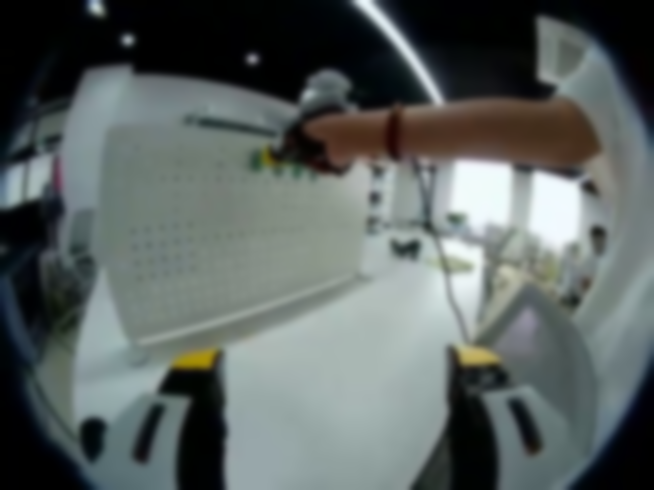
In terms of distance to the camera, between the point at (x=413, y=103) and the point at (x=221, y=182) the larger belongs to the point at (x=413, y=103).
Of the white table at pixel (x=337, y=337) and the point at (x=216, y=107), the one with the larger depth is the point at (x=216, y=107).
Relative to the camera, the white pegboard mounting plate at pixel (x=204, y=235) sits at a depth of 32.9 cm.
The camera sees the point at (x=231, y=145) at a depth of 32.2 cm.
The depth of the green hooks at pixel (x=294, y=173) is 44.8 cm.
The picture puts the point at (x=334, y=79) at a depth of 22.7 cm.
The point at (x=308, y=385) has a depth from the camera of 27.0 cm.
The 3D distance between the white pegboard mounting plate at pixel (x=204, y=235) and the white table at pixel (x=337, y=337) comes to 31.1 cm.
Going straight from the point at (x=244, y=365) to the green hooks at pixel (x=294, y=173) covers 39.1 cm.
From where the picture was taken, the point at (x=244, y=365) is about 28.8 cm away.
